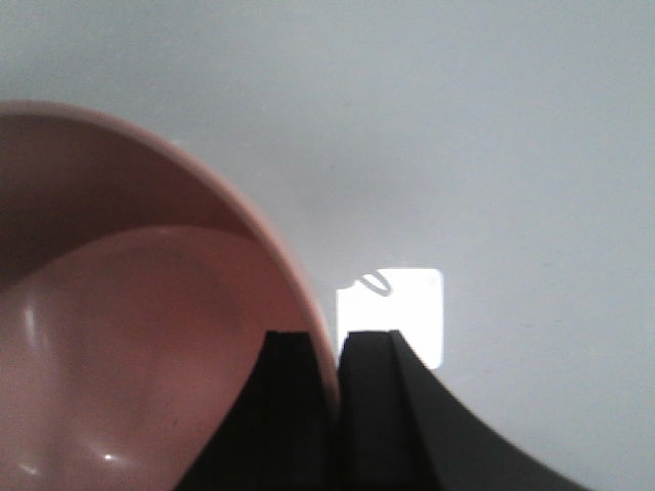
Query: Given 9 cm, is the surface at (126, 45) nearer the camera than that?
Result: no
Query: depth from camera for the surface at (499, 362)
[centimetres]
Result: 22
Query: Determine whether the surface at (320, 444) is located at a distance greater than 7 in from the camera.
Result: no
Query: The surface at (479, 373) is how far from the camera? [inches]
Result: 9
